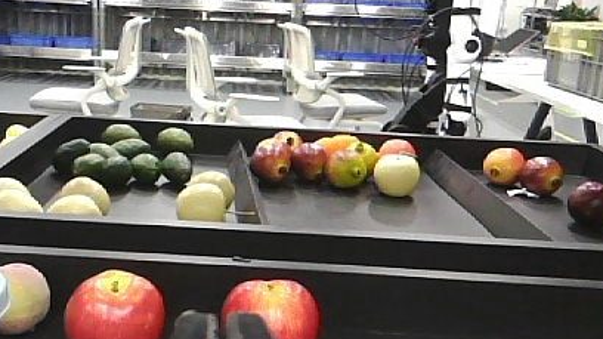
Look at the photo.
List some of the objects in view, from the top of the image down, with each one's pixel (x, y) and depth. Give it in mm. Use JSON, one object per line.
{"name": "red apple", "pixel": [402, 147], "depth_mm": 1481}
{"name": "red apple", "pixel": [309, 159], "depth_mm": 1407}
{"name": "red apple", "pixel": [269, 162], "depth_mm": 1375}
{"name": "red apple", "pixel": [501, 166], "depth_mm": 1436}
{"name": "dark red apple", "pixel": [543, 176], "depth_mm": 1377}

